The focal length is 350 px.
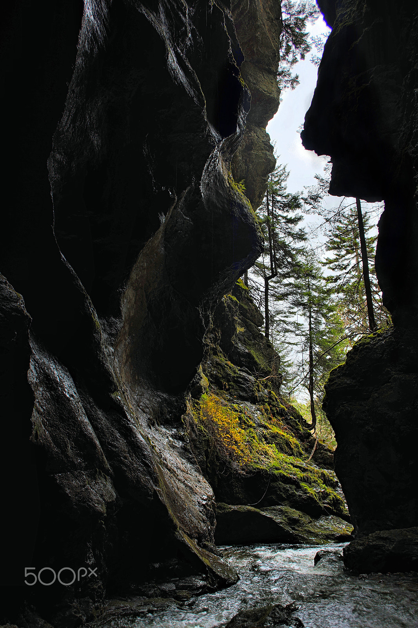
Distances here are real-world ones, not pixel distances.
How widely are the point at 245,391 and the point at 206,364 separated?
6.80 ft

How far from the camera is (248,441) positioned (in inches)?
476

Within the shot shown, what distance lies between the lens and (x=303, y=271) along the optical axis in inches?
790

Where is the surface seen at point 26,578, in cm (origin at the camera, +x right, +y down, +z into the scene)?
(-194, 281, 368)

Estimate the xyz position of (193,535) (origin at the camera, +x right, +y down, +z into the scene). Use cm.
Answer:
(-27, 389, 606)

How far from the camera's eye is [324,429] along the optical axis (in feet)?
77.3

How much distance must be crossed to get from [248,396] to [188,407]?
4605 mm

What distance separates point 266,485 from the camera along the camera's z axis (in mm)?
10695

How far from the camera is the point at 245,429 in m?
12.5

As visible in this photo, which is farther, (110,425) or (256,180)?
(256,180)

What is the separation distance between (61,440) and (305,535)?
765 centimetres

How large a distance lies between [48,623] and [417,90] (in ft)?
33.1

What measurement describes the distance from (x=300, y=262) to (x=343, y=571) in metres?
17.2

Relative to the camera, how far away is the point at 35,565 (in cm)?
376

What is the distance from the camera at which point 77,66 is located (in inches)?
197

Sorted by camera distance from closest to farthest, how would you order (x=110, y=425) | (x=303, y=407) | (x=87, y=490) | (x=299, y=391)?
(x=87, y=490), (x=110, y=425), (x=299, y=391), (x=303, y=407)

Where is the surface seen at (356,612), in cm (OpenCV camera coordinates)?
(172, 346, 402)

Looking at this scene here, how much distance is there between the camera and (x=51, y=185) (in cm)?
567

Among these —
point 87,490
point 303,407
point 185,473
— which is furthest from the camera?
point 303,407

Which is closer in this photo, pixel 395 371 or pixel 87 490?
pixel 87 490

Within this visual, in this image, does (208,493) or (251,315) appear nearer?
(208,493)

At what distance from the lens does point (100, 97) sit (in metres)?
6.23

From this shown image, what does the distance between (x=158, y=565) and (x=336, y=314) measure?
48.1ft
